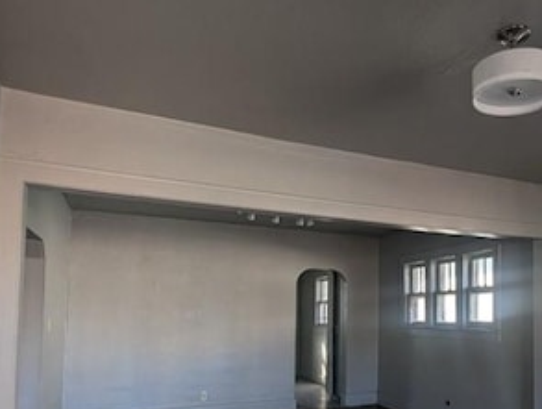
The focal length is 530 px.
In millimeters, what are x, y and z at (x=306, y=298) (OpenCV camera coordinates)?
(782, 2012, 11222)

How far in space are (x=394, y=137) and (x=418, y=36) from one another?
4.26ft

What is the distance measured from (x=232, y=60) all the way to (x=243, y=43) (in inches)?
7.1

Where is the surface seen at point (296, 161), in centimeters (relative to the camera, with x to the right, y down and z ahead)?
(21, -28, 380)

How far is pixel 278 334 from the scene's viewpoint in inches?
278

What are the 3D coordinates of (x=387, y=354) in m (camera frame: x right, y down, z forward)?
(1.67, 2.16, 7.31)

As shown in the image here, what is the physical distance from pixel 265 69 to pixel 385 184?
5.06 ft

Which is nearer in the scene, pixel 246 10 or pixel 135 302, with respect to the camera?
pixel 246 10

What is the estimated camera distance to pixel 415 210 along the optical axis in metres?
3.99

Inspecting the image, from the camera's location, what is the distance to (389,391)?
7.14 metres

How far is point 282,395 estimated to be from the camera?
6964mm

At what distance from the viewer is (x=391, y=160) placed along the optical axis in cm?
400

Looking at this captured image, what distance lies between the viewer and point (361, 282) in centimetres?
759

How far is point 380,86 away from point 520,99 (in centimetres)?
88

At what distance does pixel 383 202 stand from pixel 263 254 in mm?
3477

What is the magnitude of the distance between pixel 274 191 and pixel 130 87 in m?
1.05

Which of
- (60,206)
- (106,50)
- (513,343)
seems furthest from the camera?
(60,206)

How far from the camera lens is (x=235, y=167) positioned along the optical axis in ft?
12.0

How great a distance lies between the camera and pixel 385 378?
7.27 meters

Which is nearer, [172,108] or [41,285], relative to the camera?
[172,108]

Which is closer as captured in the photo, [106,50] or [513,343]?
[106,50]

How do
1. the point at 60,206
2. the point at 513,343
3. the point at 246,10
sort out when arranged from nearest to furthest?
the point at 246,10 → the point at 513,343 → the point at 60,206

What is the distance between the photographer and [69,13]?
2507 mm
